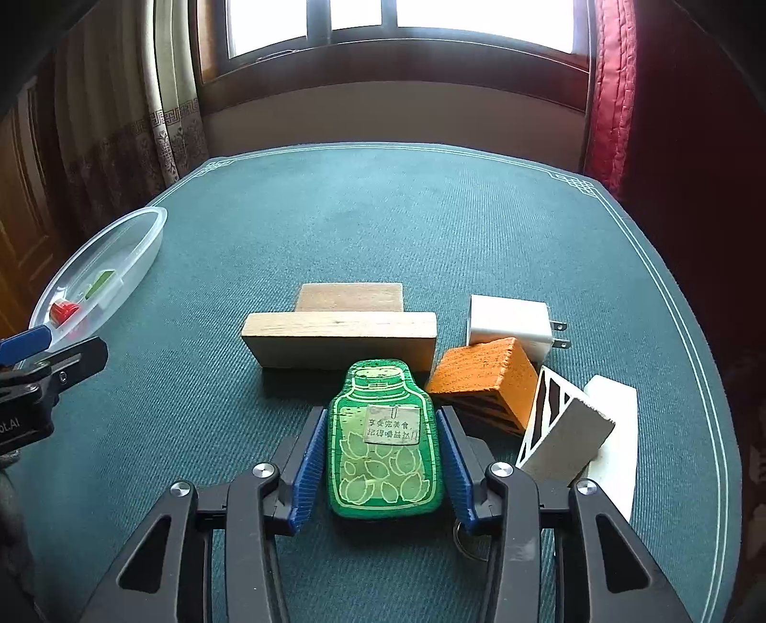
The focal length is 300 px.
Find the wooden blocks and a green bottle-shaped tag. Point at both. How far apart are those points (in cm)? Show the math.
Wooden blocks: pixel (340, 335), depth ≈ 12.3 cm
Green bottle-shaped tag: pixel (383, 440), depth ≈ 10.2 cm
Offset in the image plane ≈ 4.2 cm
Depth offset = 12.3 - 10.2 = 2.1 cm
Straight-line distance = √(offset in the image plane² + depth offset²) = √(4.2² + 2.1²) = 4.7 cm
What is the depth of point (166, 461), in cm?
11.2
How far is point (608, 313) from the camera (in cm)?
16.7
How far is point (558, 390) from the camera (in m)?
0.104
